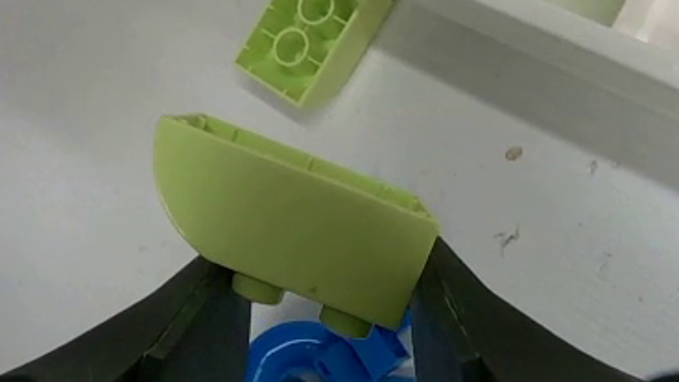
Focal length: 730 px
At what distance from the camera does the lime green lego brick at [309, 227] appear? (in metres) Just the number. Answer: 0.116
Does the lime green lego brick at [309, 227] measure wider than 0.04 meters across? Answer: no
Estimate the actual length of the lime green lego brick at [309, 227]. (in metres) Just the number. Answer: 0.044
